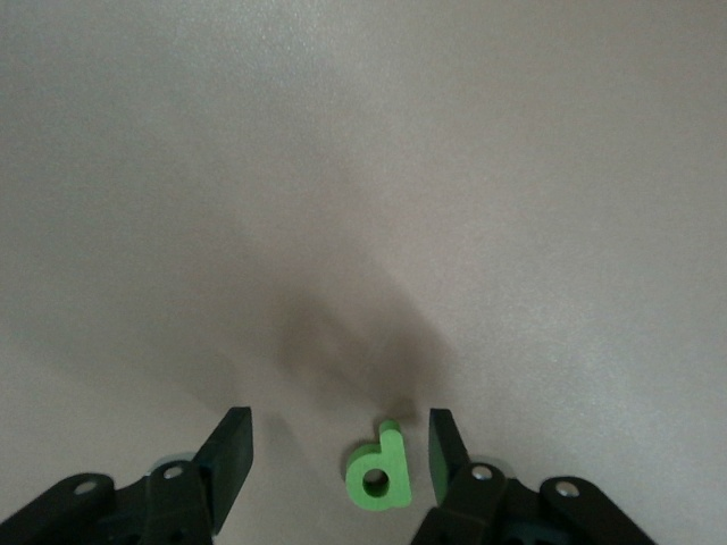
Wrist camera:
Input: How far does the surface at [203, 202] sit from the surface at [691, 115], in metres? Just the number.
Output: 0.176
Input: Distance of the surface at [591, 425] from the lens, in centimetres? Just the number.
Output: 16.9
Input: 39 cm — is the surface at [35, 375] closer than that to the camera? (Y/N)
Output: Y
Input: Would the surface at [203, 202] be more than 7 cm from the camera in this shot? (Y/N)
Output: Y
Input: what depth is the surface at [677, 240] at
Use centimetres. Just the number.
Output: 15.9
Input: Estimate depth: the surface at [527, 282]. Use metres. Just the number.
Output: 0.162
